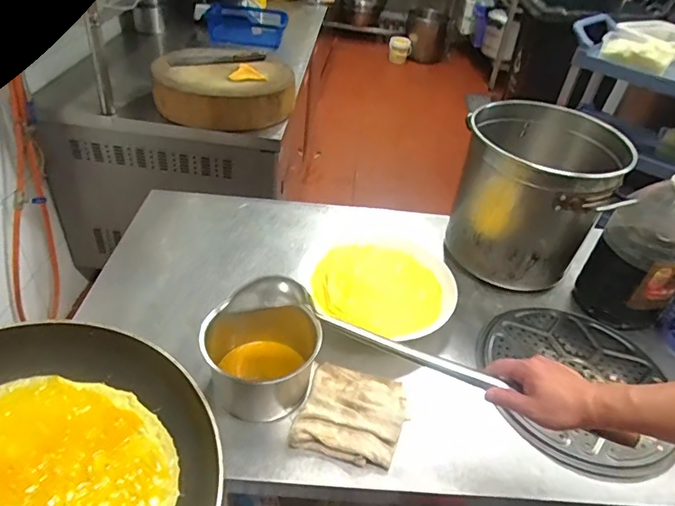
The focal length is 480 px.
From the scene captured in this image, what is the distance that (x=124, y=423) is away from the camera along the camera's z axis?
48.8 cm

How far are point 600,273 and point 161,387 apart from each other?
0.856m

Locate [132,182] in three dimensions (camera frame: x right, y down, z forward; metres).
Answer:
(-0.721, -0.250, 1.688)

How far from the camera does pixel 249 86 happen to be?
1.512m

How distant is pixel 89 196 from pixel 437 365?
1.544 metres

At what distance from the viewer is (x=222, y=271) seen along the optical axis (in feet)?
3.347

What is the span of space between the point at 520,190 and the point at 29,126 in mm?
1491

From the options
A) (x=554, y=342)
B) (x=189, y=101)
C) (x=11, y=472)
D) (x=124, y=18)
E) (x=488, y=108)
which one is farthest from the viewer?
(x=124, y=18)

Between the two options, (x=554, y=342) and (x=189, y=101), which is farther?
(x=189, y=101)

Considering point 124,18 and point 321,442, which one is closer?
point 321,442

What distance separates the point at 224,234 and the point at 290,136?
1793mm

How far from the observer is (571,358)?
0.878m

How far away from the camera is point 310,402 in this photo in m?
0.740

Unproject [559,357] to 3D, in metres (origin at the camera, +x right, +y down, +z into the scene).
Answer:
(0.409, 0.192, 0.883)

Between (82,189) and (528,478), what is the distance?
1646 mm

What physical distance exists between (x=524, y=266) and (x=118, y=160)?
4.437 ft

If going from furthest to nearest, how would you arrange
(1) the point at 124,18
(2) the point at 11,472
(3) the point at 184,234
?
(1) the point at 124,18, (3) the point at 184,234, (2) the point at 11,472

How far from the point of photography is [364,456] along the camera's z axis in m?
0.692

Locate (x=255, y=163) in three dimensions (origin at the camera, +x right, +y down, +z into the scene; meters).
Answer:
(-0.269, -0.295, 1.576)

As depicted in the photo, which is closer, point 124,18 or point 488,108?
point 488,108

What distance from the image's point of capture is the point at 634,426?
50.3 centimetres

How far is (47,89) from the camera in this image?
1.492 m

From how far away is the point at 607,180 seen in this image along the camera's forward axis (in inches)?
33.39
